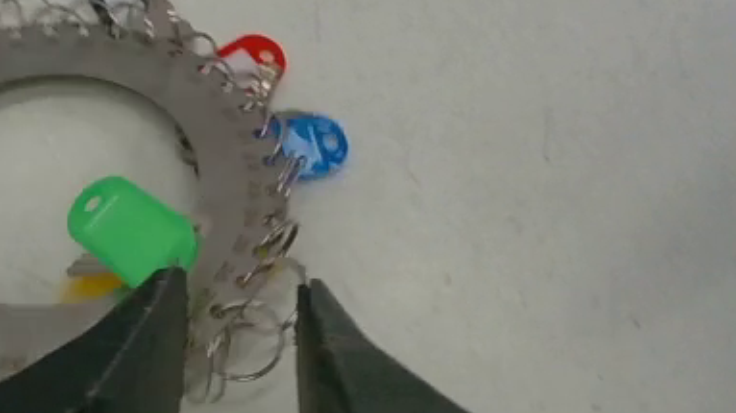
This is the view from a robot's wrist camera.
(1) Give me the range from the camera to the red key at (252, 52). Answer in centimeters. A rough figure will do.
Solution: Around 28 centimeters.
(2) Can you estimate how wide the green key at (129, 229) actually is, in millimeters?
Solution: Maybe 23 millimeters.
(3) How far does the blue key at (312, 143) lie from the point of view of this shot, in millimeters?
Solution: 264 millimeters.
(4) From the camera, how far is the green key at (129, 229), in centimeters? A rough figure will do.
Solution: That's 21 centimeters.
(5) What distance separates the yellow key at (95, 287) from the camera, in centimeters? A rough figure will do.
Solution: About 23 centimeters.
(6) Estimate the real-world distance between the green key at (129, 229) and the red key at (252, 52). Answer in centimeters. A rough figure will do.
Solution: My estimate is 10 centimeters.
